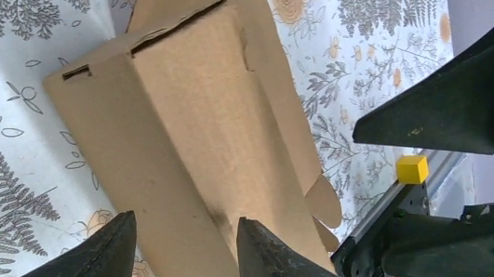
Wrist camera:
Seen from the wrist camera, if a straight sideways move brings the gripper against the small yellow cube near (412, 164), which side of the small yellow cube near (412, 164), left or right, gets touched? left
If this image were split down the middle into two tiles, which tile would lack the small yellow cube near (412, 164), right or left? left
